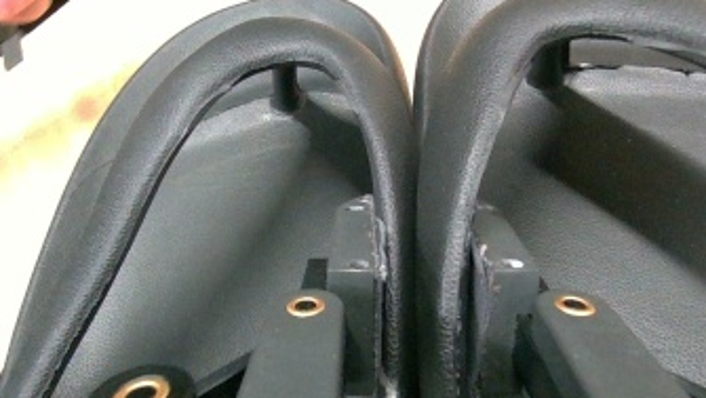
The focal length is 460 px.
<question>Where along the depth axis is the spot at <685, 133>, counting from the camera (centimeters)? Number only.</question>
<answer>12.8</answer>
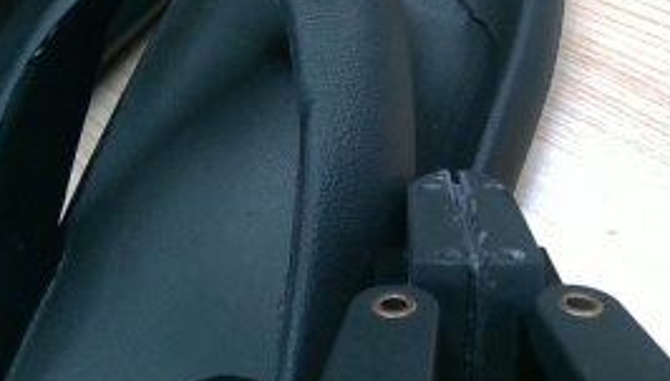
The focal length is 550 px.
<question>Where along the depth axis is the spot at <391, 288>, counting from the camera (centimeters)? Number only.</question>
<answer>7.3</answer>
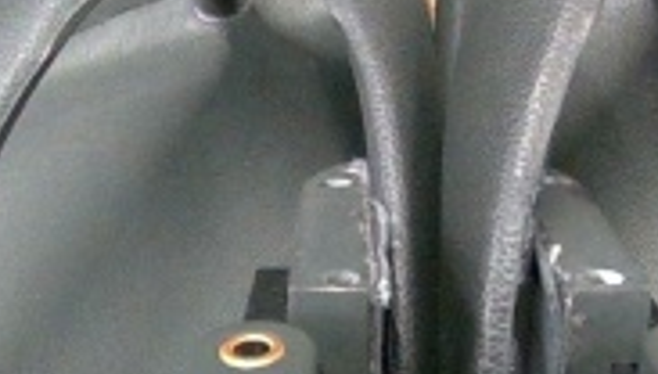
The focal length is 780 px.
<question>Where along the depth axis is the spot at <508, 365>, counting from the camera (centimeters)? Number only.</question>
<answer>8.2</answer>
